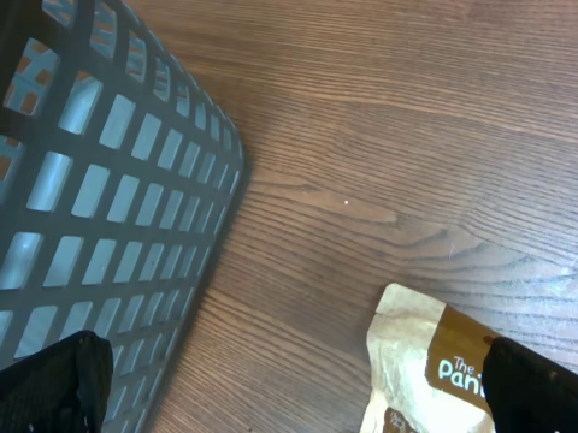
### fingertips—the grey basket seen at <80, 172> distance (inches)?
5.4

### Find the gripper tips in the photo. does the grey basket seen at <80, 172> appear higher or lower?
higher

